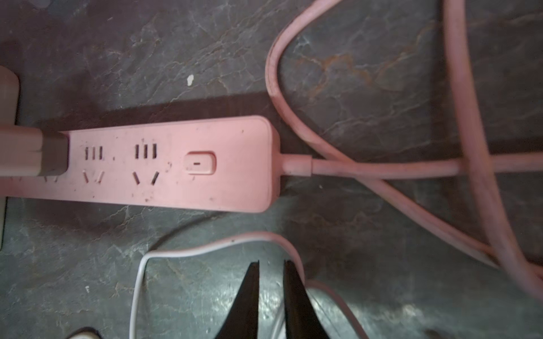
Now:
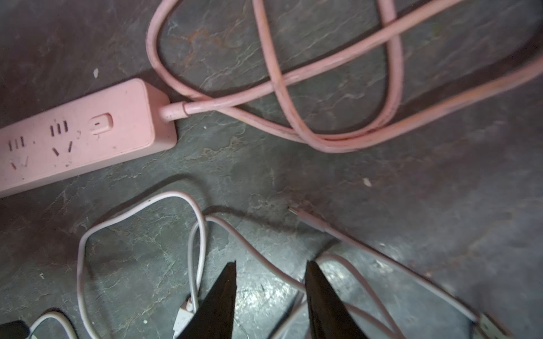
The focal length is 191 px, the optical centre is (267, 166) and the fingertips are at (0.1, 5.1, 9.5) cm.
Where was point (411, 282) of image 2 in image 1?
out of view
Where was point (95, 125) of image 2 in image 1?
[194, 165]
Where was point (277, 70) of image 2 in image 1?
[486, 156]
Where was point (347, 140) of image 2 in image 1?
out of view
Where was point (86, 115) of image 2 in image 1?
[183, 146]
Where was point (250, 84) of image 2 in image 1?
[404, 147]
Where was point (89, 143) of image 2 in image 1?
[180, 182]
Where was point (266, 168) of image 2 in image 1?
[403, 270]
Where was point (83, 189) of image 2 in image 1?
[149, 211]
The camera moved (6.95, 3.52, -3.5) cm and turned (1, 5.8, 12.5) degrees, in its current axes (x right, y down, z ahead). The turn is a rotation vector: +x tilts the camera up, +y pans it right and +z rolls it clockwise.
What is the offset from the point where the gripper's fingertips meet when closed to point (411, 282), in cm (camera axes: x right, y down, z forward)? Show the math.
Match in image 1: out of view, so can't triangulate
Estimated depth ≈ 12.2 cm
Right of the camera ≈ 9.2 cm
Down from the camera ≈ 7.0 cm
Offset = (right, down, depth) - fingertips = (9.2, 7.0, 12.2) - (0.1, 5.1, 9.5) = (9.1, 1.9, 2.7) cm
Between the fingers? no
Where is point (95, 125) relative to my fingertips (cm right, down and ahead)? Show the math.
Match in image 1: (194, 165)
Lens distortion: small
With the camera's turn undone = (194, 165) rotated by (-1, -5.8, -12.5) degrees = (173, 187)
Shift in x = 173 - 95 = 78 px
Pixels from centre = 173 - 267 = -94 px
Depth = (focal length * move right - pixels from centre * move ahead) / shift = (191 * 6.95 - (-94) * (-3.5)) / 78 = (1327.45 - 329) / 78 = 998.45 / 78 = 12.8 cm
Right of the camera ≈ -11.6 cm
Down from the camera ≈ -2.5 cm
Offset = (right, down, depth) - fingertips = (-11.6, -2.5, 12.8) - (0.1, 5.1, 9.5) = (-11.7, -7.6, 3.3) cm
Between the fingers? no
